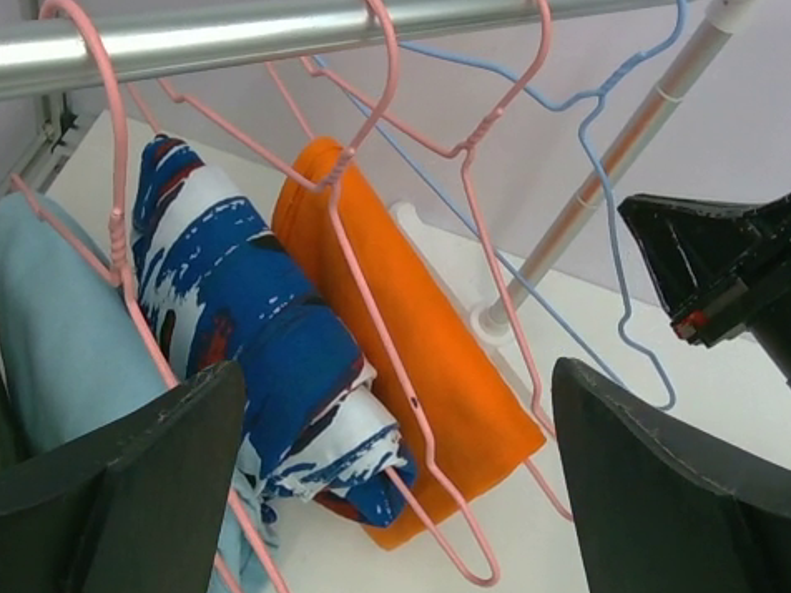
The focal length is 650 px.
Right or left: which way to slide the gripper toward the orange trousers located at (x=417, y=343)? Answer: right
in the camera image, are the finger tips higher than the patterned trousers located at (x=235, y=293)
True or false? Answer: false
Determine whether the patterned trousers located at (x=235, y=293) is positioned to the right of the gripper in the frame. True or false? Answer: false
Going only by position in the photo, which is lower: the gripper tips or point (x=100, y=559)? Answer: point (x=100, y=559)
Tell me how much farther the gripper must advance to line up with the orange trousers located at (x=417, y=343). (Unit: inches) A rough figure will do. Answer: 6 in
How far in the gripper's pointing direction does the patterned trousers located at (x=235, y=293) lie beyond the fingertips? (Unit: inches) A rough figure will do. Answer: 7 in
